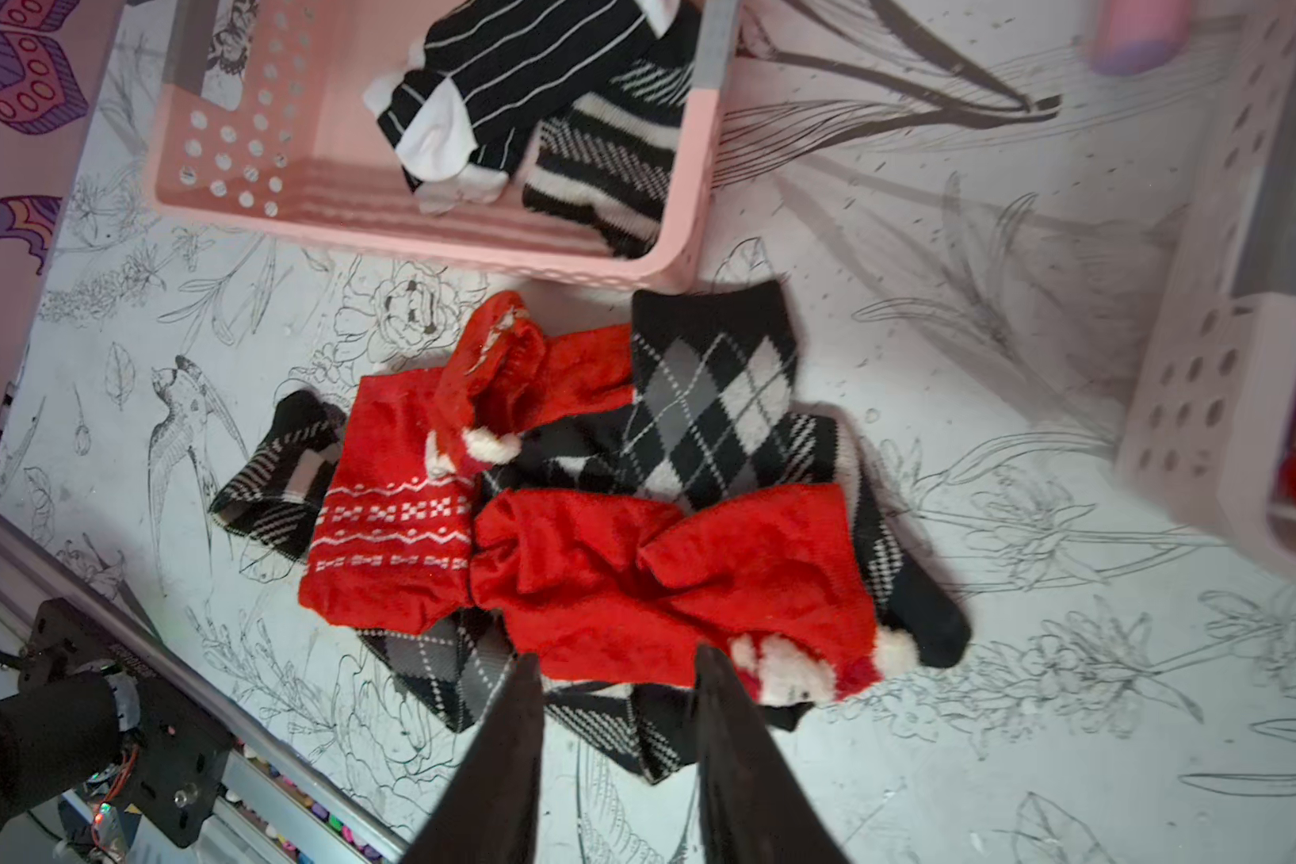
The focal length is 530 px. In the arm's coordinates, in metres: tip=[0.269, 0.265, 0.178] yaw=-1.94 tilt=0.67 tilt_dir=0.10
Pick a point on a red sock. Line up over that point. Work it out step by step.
Red sock: at (663, 573)
Spot straight below the gripper: (725, 554)
Gap right in the picture ~ -0.024 m
Gap up in the picture ~ -0.007 m
Picture right, in the arm's axes = (cos(yaw), sin(yaw)) = (cos(-1.94), sin(-1.94)) = (-0.361, -0.933)
Picture up, in the arm's axes = (-sin(yaw), cos(yaw)) = (0.933, -0.361)
Move = gap right * picture right + gap up * picture up = -0.024 * (-0.361, -0.933) + (-0.007) * (0.933, -0.361) = (0.002, 0.025) m
Goal = tip + move = (0.269, 0.265) + (0.002, 0.025) = (0.271, 0.290) m
Distance to move = sqrt(0.002**2 + 0.025**2) = 0.025 m
Lined up before the move (within 0.02 m)? 0.025 >= 0.02, so no
